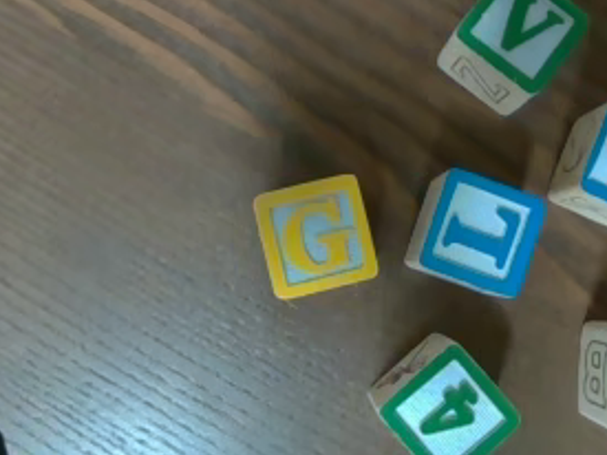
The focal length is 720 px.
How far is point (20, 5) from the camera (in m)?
0.23
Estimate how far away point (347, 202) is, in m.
0.20
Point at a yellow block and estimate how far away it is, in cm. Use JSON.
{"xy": [312, 224], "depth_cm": 20.1}
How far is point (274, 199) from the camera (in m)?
0.20
